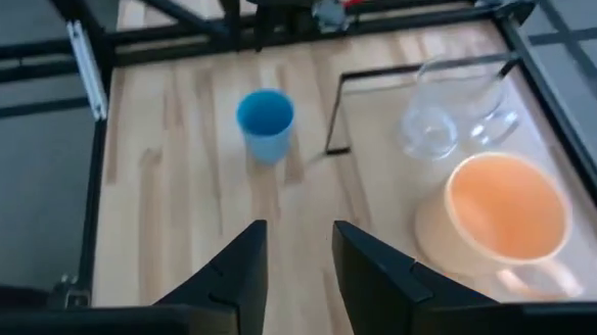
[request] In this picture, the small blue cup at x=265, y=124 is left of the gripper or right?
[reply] Left
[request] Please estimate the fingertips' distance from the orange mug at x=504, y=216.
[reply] 254 mm
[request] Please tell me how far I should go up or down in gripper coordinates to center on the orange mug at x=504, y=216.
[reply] Down 75 mm
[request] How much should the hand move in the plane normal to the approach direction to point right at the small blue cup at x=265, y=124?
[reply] Left 28 mm, down 44 mm
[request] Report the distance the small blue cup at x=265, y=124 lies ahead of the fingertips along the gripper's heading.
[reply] 397 mm
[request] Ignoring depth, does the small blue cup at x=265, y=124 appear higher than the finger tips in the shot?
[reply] Yes
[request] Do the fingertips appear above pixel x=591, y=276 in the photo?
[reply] Yes
